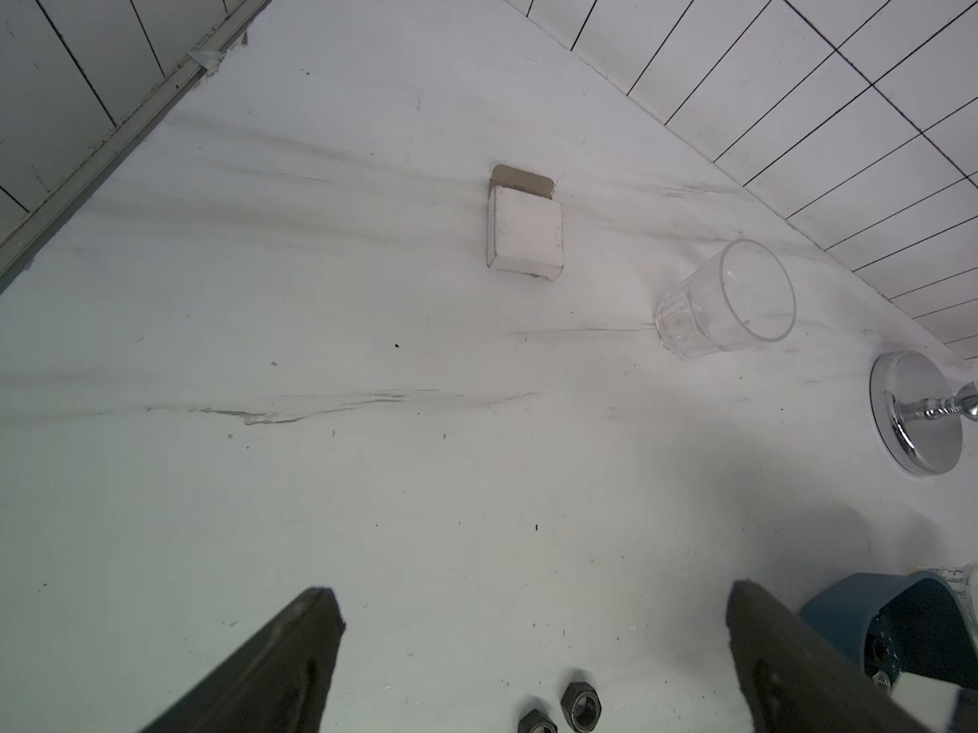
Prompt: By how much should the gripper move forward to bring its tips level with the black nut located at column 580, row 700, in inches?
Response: Still 3.7 in.

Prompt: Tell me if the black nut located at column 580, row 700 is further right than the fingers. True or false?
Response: True.

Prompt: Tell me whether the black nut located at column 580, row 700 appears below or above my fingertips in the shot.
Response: The black nut located at column 580, row 700 appears below the fingertips in the shot.

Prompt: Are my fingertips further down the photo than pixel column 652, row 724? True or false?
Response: False.

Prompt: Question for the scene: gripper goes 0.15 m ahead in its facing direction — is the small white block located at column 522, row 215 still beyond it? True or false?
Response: True.

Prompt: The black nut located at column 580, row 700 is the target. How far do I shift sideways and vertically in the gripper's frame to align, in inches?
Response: The gripper should go 1.7 in right and 9.2 in down.

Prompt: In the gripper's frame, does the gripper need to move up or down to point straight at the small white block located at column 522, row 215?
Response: Shift up.

